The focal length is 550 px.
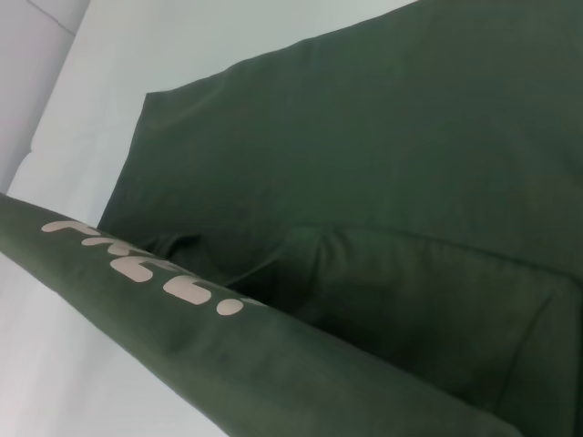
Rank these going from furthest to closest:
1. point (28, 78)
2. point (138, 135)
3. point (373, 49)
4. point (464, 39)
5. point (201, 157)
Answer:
1. point (28, 78)
2. point (138, 135)
3. point (201, 157)
4. point (373, 49)
5. point (464, 39)

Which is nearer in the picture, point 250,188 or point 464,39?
point 464,39

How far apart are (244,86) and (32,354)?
360mm

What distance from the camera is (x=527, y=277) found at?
0.282 metres

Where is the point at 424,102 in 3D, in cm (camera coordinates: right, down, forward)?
(8.6, -8.0, 37.6)

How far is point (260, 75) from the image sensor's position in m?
0.525

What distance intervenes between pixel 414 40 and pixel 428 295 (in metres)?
0.199

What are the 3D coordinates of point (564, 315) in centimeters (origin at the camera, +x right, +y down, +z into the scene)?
(12.7, 4.5, 26.4)

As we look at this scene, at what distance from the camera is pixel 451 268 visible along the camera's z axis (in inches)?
12.25

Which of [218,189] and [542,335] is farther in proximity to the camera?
[218,189]

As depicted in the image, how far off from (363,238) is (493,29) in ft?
0.526

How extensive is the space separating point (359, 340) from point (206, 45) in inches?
16.57

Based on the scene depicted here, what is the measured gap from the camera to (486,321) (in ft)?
0.936

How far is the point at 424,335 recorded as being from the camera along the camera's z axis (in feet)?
1.001

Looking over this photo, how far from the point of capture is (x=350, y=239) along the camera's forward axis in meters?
0.368

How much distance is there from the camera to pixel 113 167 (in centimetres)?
65.1

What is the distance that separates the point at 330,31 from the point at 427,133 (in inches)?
6.75

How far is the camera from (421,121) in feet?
1.215

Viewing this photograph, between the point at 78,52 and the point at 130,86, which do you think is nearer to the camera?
the point at 130,86

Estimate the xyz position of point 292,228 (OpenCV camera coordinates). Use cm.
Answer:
(-0.3, 0.6, 40.9)

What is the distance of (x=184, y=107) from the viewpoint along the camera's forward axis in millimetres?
595

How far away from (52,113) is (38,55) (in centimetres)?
12.0

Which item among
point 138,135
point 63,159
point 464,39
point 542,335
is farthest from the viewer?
point 63,159
